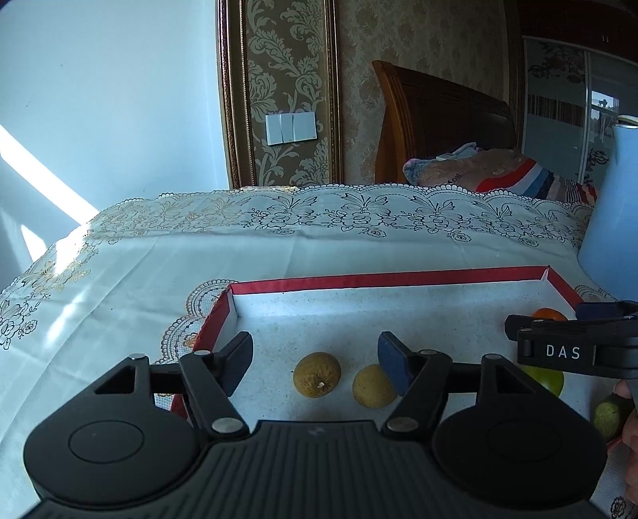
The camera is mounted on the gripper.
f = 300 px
**Question:** A point further along the ray from the brown fruit located at (317, 374) past the green fruit located at (548, 379) lies on which side of the green fruit located at (548, 379), left or right?
**Answer:** right

**Question:** If a divider were set up midway between the green fruit located at (548, 379) and the brown fruit located at (317, 374), which compartment would the green fruit located at (548, 379) end up in, from the camera's view: right or left?
**Answer:** right

